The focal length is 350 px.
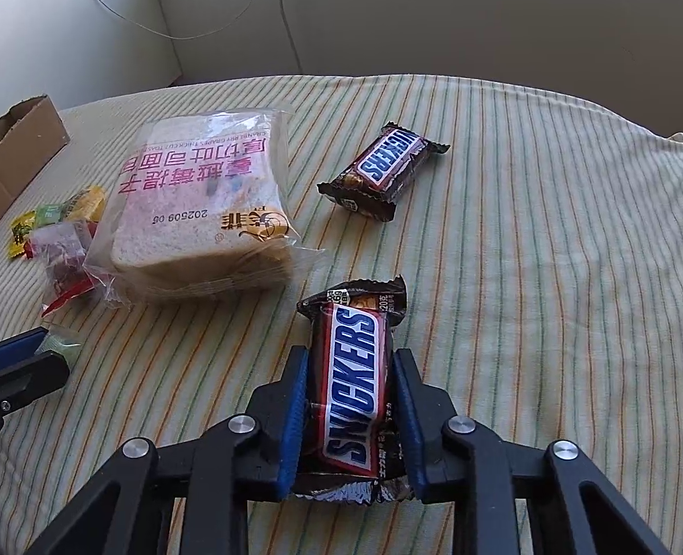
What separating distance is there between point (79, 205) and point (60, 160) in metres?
0.15

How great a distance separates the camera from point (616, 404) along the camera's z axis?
0.10 meters

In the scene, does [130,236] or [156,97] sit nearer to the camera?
[130,236]

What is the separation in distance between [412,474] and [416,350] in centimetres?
6.2

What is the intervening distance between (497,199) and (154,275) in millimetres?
166

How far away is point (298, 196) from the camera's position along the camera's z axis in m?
0.18

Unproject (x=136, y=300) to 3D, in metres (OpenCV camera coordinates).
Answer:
(-0.084, 0.010, 0.126)

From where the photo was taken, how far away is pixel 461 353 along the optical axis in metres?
0.12

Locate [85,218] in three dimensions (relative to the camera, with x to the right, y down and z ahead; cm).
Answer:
(-16.8, -3.7, 18.2)

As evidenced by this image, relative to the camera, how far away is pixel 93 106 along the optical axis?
32.2 centimetres

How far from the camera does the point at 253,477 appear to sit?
0.07 meters

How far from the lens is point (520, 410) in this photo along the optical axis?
108 millimetres

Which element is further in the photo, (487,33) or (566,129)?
(487,33)

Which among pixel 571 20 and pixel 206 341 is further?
pixel 571 20

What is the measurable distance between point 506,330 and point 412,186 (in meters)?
0.09

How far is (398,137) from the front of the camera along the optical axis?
6.80 inches

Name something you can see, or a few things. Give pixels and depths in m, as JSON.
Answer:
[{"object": "green candy", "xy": [58, 346], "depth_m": 0.125}]

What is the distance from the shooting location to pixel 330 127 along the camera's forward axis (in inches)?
8.56
